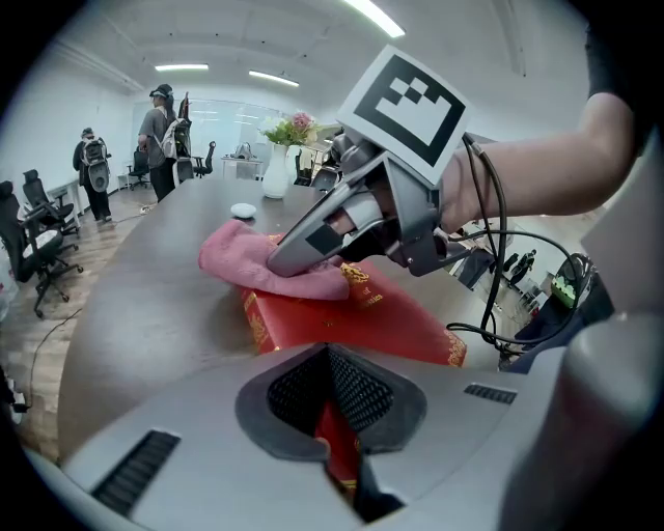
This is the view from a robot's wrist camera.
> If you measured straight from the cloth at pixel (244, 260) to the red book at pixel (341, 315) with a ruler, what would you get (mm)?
Roughly 105 millimetres.
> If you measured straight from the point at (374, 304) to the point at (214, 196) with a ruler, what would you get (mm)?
Roughly 608 millimetres.
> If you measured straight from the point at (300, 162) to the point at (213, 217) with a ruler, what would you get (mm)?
Roughly 3268 millimetres.
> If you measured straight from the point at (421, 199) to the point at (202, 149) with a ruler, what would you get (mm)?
Roughly 5197 millimetres.
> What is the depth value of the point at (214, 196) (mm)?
The depth is 457 millimetres.
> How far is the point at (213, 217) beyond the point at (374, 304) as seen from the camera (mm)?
It's 166 millimetres deeper.
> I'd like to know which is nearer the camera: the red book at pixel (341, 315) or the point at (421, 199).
The point at (421, 199) is nearer the lens.
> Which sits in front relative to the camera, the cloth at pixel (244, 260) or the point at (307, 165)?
Should be the cloth at pixel (244, 260).
